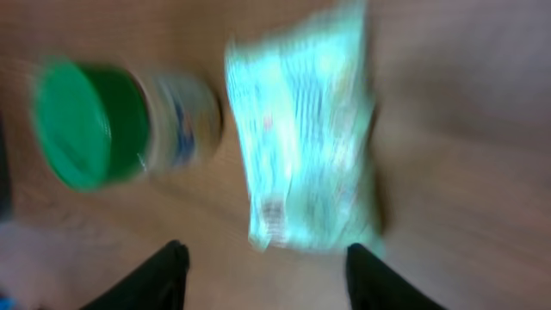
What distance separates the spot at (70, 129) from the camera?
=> ~135 mm.
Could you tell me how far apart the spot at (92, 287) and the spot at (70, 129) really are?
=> ~286 mm.
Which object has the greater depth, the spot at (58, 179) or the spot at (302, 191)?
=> The spot at (58, 179).
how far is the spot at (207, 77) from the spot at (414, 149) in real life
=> ~138 mm.
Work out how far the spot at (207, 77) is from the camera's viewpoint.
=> ~194 mm.
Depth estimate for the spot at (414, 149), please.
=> ~139 mm.
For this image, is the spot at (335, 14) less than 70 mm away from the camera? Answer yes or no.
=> No.
